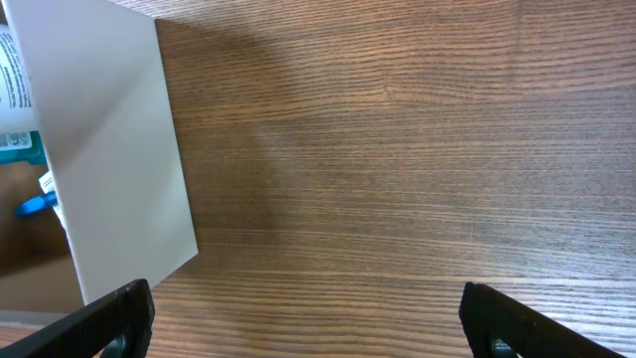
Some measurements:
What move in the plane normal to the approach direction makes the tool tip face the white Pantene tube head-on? 148 millimeters left and 35 millimeters up
